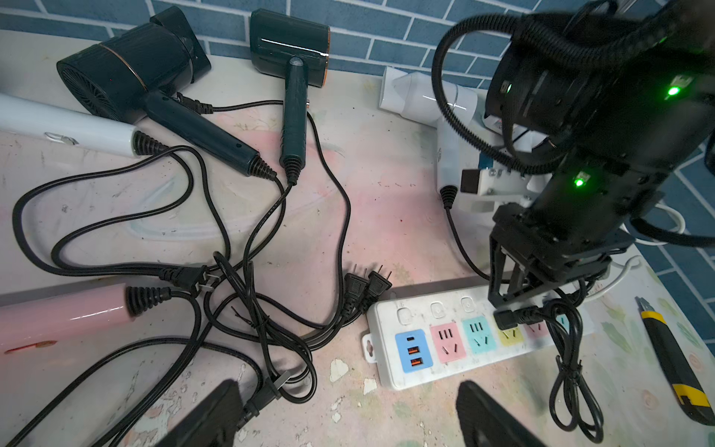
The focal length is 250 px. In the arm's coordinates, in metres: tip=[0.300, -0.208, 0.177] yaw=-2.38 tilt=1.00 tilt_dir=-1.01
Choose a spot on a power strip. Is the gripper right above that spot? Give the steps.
Power strip: at (387, 337)
Going straight down, the gripper lands at: (299, 384)
Error right in the picture ≈ 0.079 m
Error up in the picture ≈ 0.037 m
Picture right, in the arm's axes = (cos(yaw), sin(yaw)) = (cos(-2.38), sin(-2.38)) = (-0.724, -0.690)
Picture up, in the arm's axes = (-sin(yaw), cos(yaw)) = (0.690, -0.724)
Move = error right × picture right + error up × picture up = 0.079 × (-0.724, -0.690) + 0.037 × (0.690, -0.724) = (-0.032, -0.081) m
Target = tip + move = (0.300, -0.208) + (-0.032, -0.081) = (0.268, -0.289) m
Distance to move = √((-0.032)² + (-0.081)²) = 0.087 m
Lined up (within 0.02 m)? 0.087 ≥ 0.02, so no
